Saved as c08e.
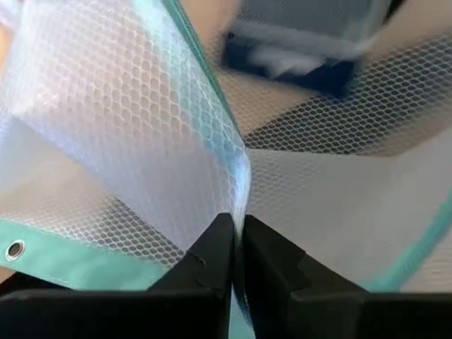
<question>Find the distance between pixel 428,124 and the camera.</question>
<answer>0.206 m</answer>
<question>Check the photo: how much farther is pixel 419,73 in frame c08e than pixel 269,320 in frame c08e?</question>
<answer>0.141 m</answer>
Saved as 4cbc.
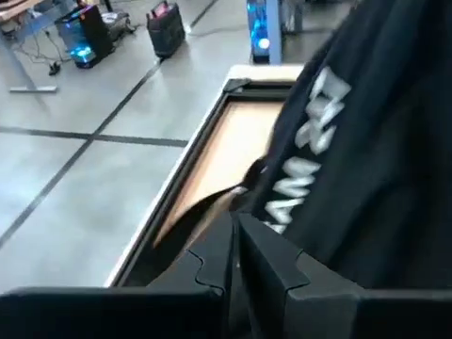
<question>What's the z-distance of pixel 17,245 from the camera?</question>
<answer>1.744 m</answer>
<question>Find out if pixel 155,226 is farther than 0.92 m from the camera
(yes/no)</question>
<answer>No</answer>
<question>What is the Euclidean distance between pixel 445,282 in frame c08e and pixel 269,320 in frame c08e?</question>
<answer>0.179 m</answer>
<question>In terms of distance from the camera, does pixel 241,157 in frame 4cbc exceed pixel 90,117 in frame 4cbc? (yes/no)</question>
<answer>No</answer>
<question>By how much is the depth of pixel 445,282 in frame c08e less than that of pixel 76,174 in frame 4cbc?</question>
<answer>1.946 m</answer>
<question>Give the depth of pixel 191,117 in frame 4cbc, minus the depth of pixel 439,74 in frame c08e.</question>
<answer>2.222 m</answer>
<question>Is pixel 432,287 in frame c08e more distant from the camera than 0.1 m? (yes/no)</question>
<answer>Yes</answer>
